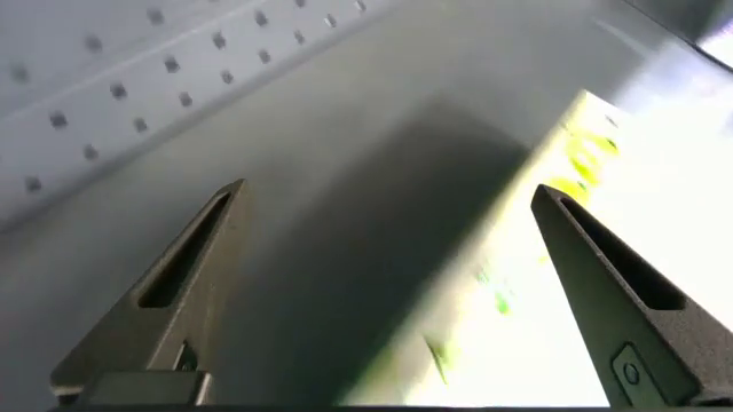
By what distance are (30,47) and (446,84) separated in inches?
8.07

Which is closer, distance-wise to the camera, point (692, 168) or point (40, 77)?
point (40, 77)

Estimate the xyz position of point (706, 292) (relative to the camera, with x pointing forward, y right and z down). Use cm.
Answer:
(18.7, 17.1, 3.8)

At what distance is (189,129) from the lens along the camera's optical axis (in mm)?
207

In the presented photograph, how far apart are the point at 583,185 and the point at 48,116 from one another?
0.727 feet

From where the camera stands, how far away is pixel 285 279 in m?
0.175

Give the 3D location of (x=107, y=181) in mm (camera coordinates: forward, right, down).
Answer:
(189, -131, -17)

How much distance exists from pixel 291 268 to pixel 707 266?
214 mm

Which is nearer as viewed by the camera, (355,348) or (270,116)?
(355,348)

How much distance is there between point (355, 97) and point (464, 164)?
0.254 feet

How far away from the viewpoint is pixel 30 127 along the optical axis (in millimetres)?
152

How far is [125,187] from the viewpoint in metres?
0.188

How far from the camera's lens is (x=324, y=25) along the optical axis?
9.23 inches

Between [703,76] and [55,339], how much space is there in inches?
16.58

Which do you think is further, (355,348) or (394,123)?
(394,123)

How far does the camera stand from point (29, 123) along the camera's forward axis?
15.1 cm

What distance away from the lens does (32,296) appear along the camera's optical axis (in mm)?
161

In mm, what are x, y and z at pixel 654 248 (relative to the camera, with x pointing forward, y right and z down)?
(194, 152, 17)

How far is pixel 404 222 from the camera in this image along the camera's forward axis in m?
0.194

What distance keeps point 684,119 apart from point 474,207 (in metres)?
0.170

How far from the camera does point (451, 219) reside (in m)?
0.198
